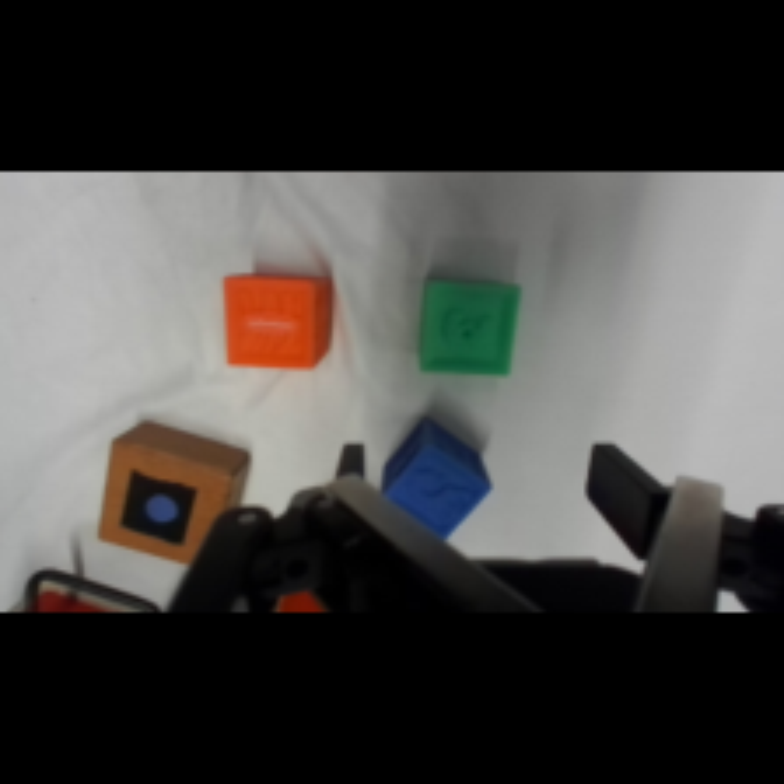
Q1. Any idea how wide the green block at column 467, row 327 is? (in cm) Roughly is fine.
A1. about 6 centimetres

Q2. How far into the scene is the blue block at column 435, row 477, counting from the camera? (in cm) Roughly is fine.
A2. about 28 centimetres

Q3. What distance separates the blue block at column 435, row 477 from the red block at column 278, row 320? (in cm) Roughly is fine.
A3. about 14 centimetres

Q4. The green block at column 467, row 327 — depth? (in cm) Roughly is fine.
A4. about 26 centimetres

